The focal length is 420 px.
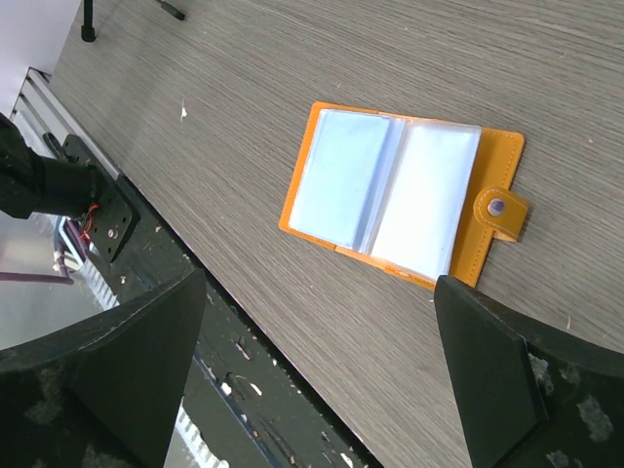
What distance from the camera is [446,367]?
0.256m

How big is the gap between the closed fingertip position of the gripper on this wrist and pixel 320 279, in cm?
16.8

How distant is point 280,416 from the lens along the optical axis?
32.4cm

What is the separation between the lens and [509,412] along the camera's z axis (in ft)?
0.292

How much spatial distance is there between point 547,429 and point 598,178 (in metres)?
0.195

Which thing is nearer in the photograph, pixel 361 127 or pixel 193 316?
pixel 193 316

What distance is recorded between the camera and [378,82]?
0.305 meters

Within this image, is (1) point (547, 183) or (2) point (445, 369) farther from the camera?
(2) point (445, 369)

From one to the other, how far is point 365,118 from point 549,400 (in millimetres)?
249

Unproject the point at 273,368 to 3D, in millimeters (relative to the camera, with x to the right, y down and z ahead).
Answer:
(-30, 106, 332)

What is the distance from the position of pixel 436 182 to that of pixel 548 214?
0.213 feet

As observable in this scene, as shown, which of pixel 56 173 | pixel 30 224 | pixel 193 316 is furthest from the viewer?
pixel 30 224

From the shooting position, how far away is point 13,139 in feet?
1.351

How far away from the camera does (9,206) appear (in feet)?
1.391

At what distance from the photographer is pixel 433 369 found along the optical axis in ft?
0.854

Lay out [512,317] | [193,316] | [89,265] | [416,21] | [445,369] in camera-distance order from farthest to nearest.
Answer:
1. [89,265]
2. [416,21]
3. [445,369]
4. [193,316]
5. [512,317]

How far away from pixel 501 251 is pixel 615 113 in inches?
3.69

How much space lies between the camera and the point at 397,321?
0.278 meters

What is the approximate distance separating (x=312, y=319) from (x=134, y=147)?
305 mm

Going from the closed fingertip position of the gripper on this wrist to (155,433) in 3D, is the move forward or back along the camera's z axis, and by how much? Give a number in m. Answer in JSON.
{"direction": "back", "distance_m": 0.038}

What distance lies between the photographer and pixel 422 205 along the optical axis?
0.857 ft

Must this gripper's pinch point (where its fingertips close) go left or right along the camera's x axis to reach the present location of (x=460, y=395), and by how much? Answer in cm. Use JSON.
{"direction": "right", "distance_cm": 4.2}

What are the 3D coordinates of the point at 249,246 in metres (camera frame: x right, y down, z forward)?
(-0.053, 0.010, 0.362)

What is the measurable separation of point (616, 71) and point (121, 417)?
0.275 metres

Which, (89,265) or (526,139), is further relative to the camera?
(89,265)

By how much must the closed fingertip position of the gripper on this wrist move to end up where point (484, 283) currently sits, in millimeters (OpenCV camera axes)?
(102, 12, 99)

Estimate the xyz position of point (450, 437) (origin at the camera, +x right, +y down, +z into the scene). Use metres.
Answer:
(0.084, 0.123, 0.250)
